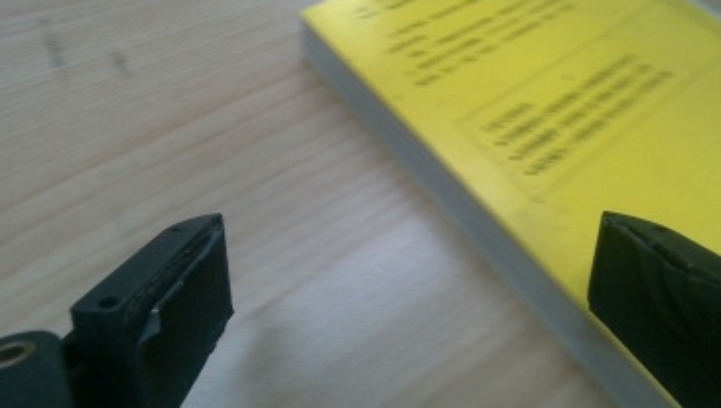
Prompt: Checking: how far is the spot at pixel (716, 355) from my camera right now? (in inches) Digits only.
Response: 2.5

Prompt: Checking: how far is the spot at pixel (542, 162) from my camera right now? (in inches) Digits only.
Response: 5.2

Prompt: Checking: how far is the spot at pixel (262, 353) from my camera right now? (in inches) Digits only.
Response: 4.8

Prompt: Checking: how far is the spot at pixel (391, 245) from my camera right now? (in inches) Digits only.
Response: 5.5

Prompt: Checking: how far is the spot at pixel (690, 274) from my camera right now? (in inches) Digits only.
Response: 2.7

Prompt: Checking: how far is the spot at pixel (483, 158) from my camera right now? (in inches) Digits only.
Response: 5.2

